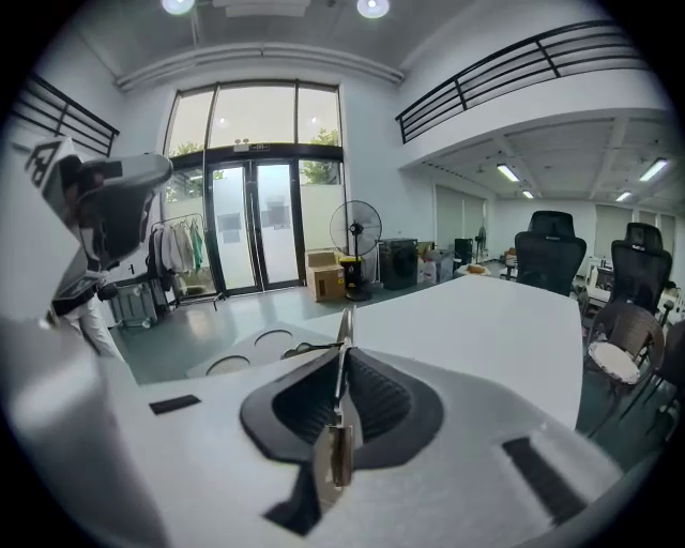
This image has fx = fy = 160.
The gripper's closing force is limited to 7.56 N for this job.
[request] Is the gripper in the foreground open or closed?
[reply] The gripper looks closed, with its fingers brought together in the middle.
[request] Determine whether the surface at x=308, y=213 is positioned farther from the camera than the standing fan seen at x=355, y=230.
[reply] yes
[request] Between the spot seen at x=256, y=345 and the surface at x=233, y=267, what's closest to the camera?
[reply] the spot seen at x=256, y=345
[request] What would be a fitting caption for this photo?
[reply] A fisheye view over a gripper shows a white table in a bright, high-ceilinged room with glass doors and a fan.
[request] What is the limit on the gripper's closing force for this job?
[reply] The closing force is limited to 7.56 N.
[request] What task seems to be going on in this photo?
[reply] A robot seems to be working at a white table in a large room, though the exact task isn't clear.
